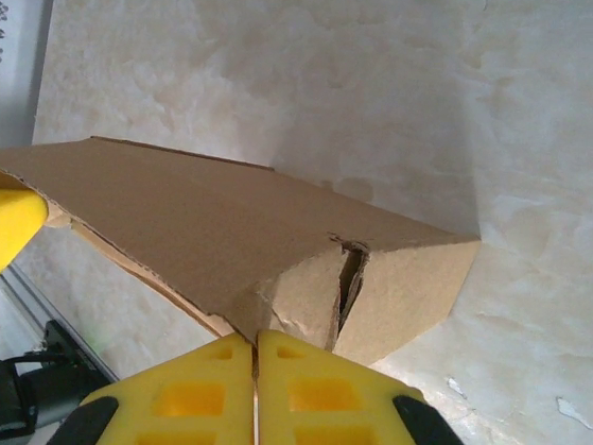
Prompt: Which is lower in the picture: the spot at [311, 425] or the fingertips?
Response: the spot at [311, 425]

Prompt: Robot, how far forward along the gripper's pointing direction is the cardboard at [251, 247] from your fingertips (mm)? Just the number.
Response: 20

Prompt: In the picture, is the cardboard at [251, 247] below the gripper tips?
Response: no

